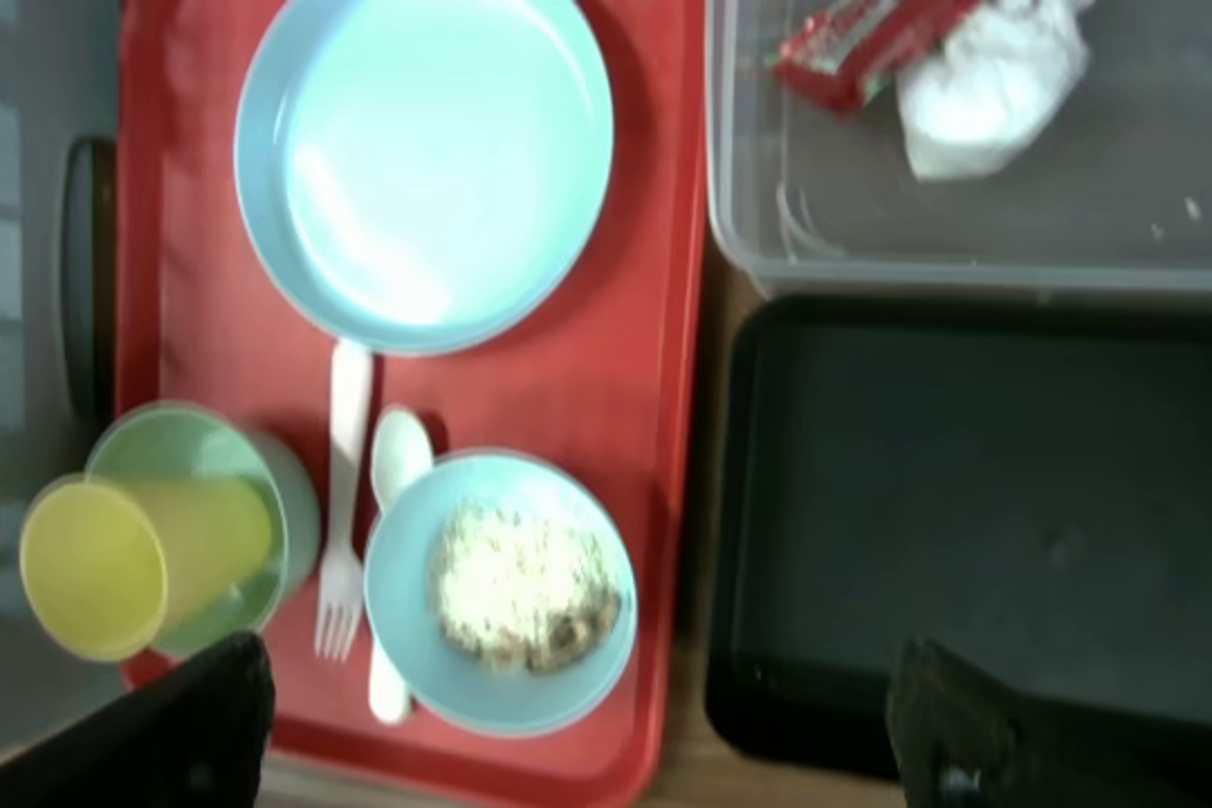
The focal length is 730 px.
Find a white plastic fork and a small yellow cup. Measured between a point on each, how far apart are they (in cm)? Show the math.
White plastic fork: pixel (340, 598), depth ≈ 36.7 cm
Small yellow cup: pixel (108, 595), depth ≈ 32.3 cm
Difference in the image plane ≈ 9.1 cm
Depth difference = 36.7 - 32.3 = 4.4 cm
Distance = sqrt(difference in the image plane^2 + depth difference^2) = sqrt(9.1^2 + 4.4^2) = 10.1 cm
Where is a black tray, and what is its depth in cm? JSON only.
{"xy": [1013, 483], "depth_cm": 29.2}
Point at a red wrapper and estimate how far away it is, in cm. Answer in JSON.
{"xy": [862, 41], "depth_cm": 26.7}
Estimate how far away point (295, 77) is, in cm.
35.0
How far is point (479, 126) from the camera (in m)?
0.333
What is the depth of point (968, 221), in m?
0.290
